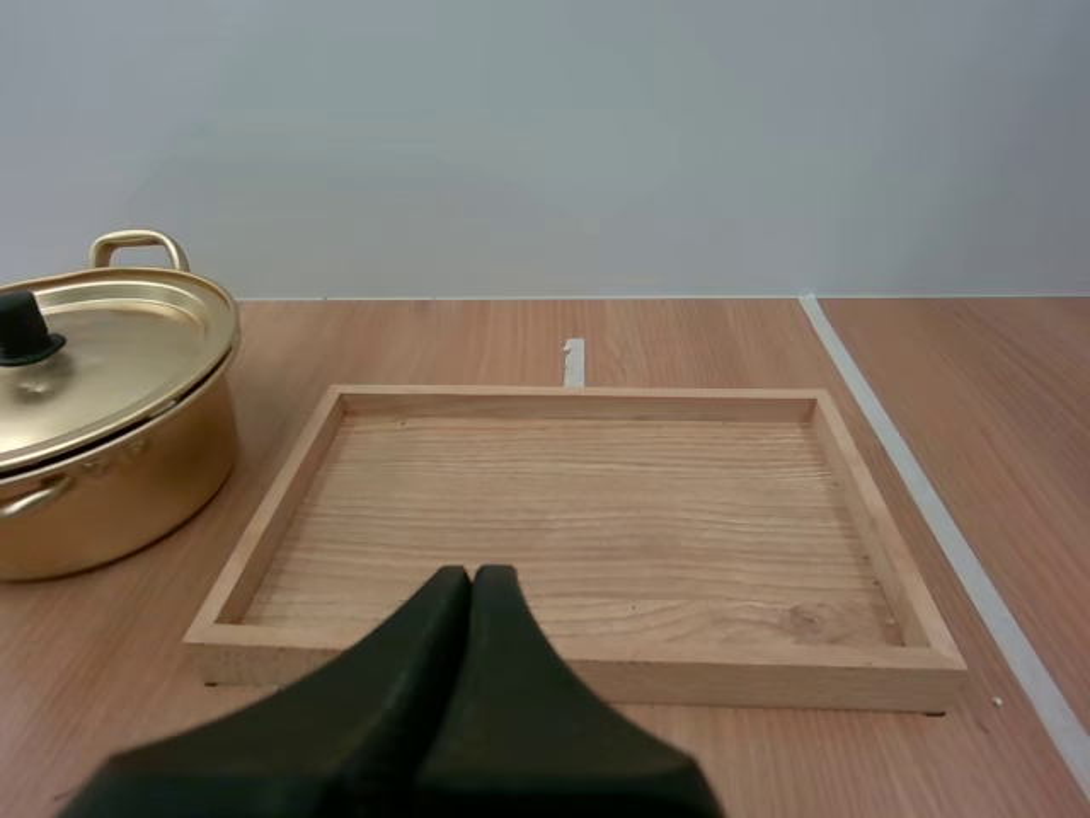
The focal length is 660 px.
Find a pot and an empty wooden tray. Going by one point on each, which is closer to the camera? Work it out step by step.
Pot: pixel (104, 428), depth ≈ 24.2 cm
Empty wooden tray: pixel (579, 510), depth ≈ 29.3 cm
Depths: 24.2 < 29.3
Closer to the camera: pot
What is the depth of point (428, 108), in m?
0.401
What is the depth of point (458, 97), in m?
0.397
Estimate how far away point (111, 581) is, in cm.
27.9
